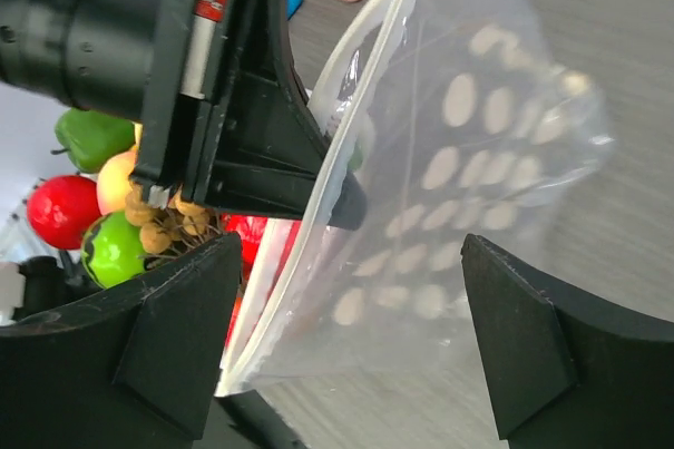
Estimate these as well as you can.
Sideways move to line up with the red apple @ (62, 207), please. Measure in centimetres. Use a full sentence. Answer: The left/right gap between the gripper fingers and the red apple @ (62, 207) measures 30.1 cm to the left.
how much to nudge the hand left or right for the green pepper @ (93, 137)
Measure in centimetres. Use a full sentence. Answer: The lateral shift required before the jaws line up with the green pepper @ (93, 137) is 28.5 cm to the left.
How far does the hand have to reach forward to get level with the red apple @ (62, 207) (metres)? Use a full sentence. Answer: The gripper's remaining advance to be level with the red apple @ (62, 207) is 0.187 m.
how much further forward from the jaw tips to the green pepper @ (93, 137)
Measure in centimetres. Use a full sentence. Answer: Measured along the approach axis, the fingertips are short of the green pepper @ (93, 137) by 26.0 cm.
